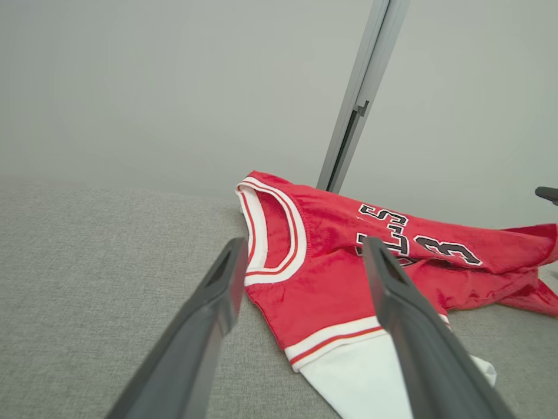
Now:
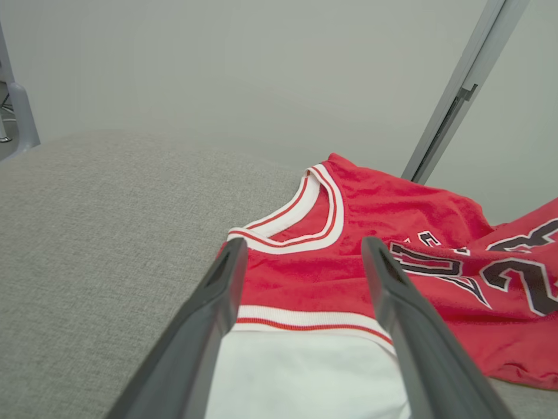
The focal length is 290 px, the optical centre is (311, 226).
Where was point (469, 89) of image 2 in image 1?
[362, 106]
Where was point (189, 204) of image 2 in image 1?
[46, 260]
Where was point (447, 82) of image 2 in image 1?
[342, 101]
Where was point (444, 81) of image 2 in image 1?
[339, 100]
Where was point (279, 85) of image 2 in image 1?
[176, 111]
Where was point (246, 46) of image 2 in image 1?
[133, 74]
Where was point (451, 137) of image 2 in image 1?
[354, 151]
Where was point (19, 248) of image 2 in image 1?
out of view
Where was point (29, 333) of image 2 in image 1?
out of view
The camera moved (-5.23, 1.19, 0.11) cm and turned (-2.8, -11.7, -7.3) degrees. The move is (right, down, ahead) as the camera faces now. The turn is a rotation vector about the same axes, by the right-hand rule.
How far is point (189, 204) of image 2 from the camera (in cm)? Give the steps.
Same point in image 1: (46, 260)
Lens distortion: too large to triangulate
Estimated depth ≈ 26.0 cm
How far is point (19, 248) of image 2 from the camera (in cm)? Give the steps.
Same point in image 1: out of view, so can't triangulate
Estimated depth ≈ 18.7 cm
